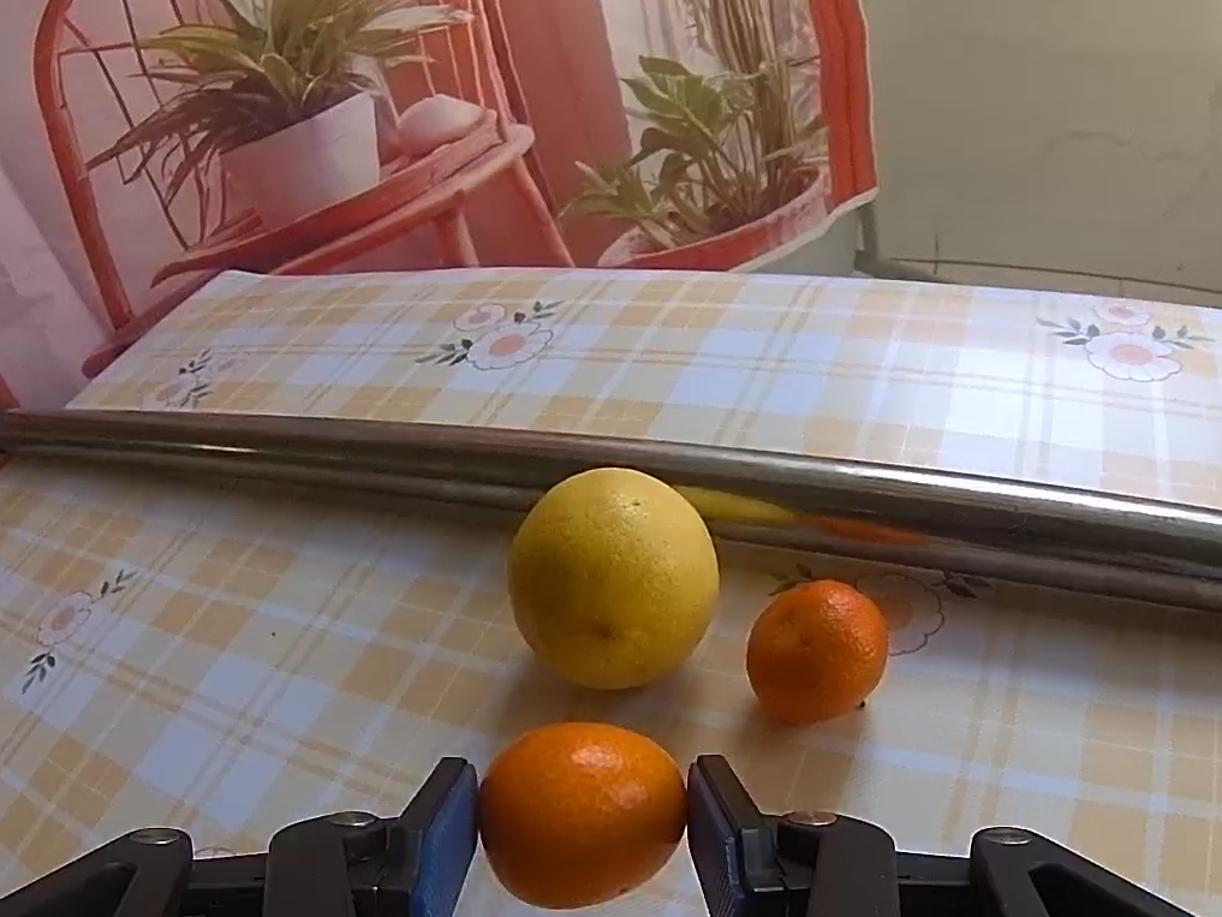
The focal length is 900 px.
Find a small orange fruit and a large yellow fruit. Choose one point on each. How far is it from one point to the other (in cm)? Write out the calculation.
Small orange fruit: pixel (579, 810), depth: about 12.7 cm
Large yellow fruit: pixel (613, 566), depth: about 21.3 cm
Gap across the image: about 3.6 cm
Depth gap = 21.3 - 12.7 = 8.6 cm
Straight-line distance = sqrt(gap across the image^2 + depth gap^2) = sqrt(3.6^2 + 8.6^2) = 9.3 cm
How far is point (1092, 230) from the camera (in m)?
1.085
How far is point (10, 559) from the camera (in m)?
0.390
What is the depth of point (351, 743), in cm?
25.6
